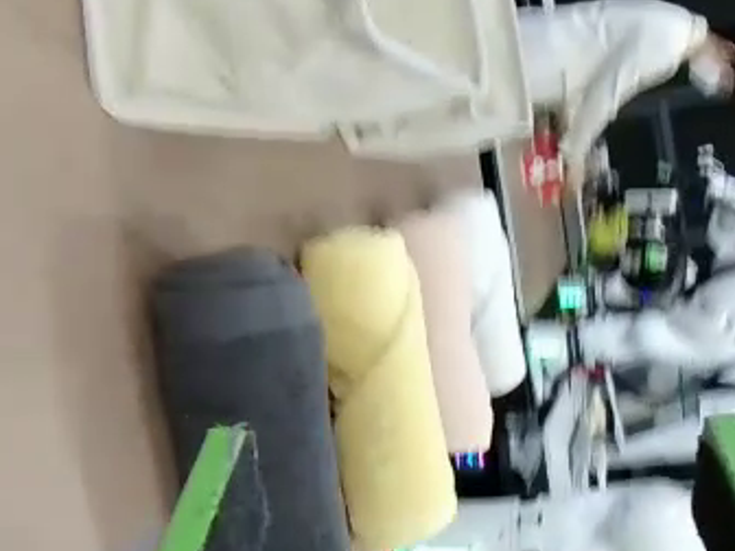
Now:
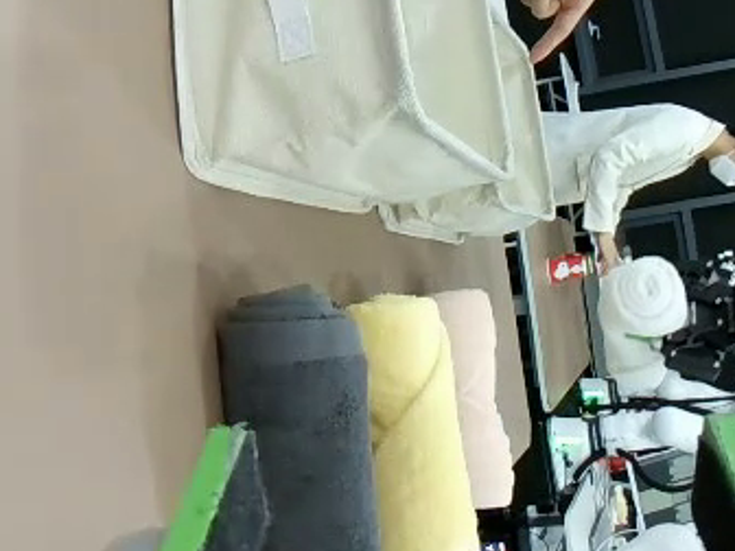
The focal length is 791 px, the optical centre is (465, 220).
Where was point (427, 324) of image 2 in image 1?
[394, 264]
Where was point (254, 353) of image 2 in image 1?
[193, 327]
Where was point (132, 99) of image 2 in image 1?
[27, 33]
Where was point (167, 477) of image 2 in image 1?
[94, 484]
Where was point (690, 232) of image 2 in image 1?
[667, 130]
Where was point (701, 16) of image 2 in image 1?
out of view
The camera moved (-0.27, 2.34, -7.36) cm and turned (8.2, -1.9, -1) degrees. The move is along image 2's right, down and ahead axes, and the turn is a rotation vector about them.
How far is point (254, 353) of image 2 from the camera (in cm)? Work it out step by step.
Same point in image 1: (193, 327)
Lens distortion: too large to triangulate
Depth ≈ 39.7 cm
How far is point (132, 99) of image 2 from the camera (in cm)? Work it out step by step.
Same point in image 1: (27, 33)
Lens distortion: too large to triangulate
Depth ≈ 38.4 cm
